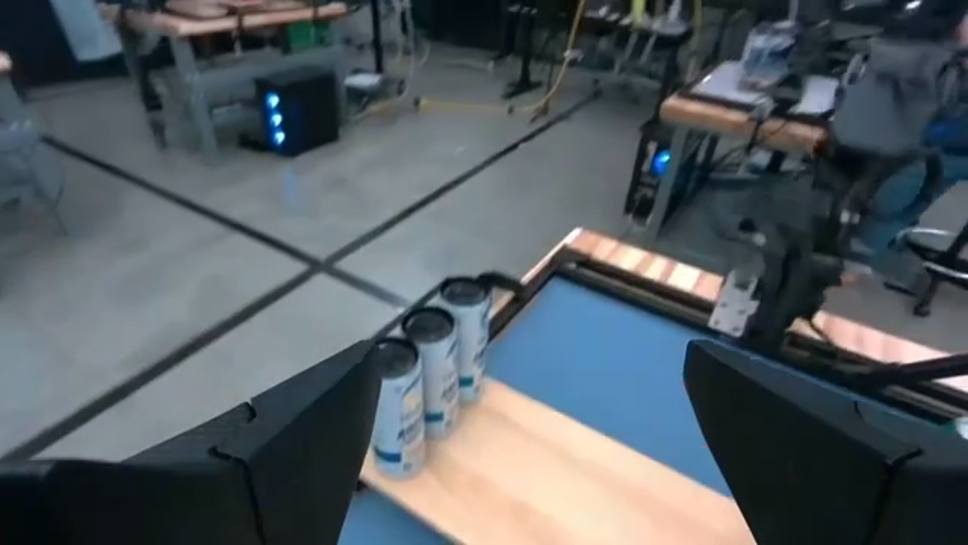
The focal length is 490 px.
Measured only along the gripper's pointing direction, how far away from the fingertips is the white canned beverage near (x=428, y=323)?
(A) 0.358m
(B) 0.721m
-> A
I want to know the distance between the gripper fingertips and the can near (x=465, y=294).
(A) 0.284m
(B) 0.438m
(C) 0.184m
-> B
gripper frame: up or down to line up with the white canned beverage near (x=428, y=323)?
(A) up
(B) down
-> B
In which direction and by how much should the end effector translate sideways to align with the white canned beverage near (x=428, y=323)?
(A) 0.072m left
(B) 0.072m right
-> A
